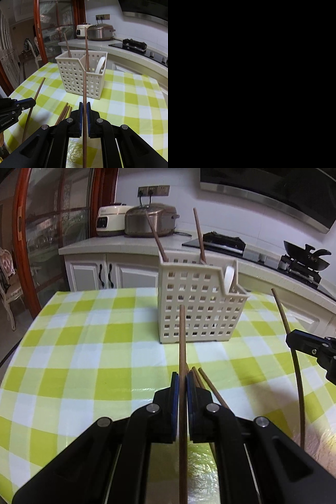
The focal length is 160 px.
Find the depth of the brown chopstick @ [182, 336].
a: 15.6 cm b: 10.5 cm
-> a: 15.6 cm
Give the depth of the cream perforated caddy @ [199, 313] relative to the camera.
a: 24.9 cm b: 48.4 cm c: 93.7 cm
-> a: 24.9 cm
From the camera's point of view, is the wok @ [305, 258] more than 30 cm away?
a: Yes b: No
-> a: Yes
